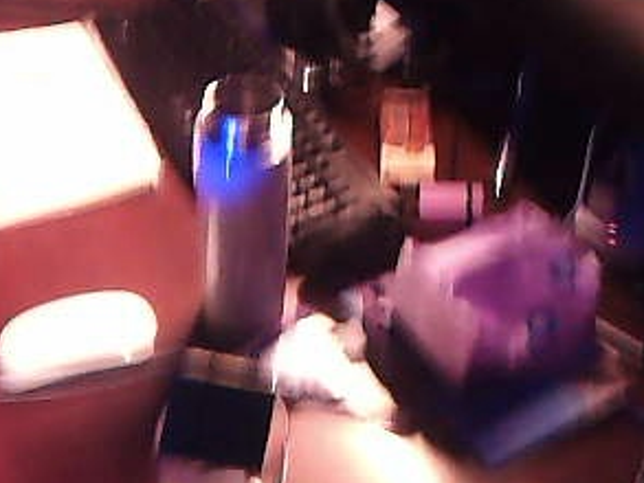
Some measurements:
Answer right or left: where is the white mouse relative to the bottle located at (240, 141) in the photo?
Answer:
left
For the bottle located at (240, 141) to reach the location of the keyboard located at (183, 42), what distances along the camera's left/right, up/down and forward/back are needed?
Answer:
103 millimeters left, 133 millimeters up, 401 millimeters forward
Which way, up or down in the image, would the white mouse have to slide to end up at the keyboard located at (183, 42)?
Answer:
up
